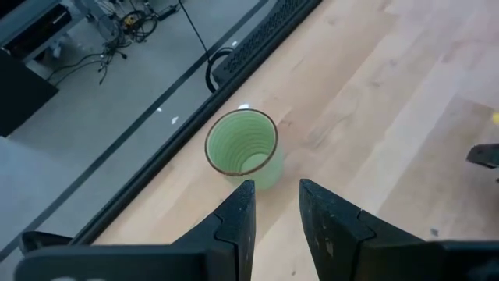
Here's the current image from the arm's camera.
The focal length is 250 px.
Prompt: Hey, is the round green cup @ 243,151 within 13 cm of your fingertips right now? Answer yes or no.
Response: No.

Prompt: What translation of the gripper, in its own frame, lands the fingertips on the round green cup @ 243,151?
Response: Left: 2.3 cm, down: 8.0 cm, forward: 24.0 cm.

